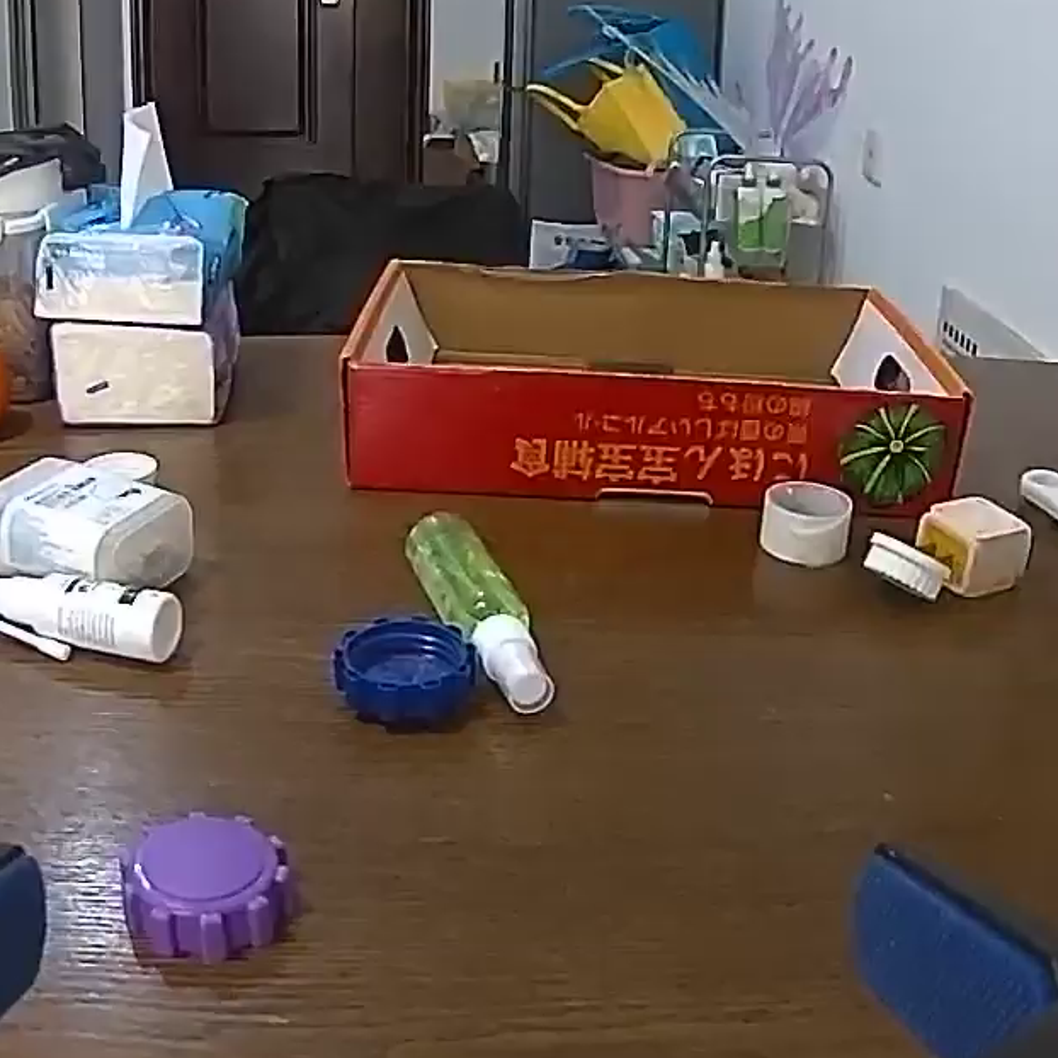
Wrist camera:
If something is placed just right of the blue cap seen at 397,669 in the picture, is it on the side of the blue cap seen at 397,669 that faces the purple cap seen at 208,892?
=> no
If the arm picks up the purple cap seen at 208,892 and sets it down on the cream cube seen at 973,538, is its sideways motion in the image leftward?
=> no
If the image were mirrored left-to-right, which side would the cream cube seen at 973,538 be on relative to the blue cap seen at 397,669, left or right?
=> left
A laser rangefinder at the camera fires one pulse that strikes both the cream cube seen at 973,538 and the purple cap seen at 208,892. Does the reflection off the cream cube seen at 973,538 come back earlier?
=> no
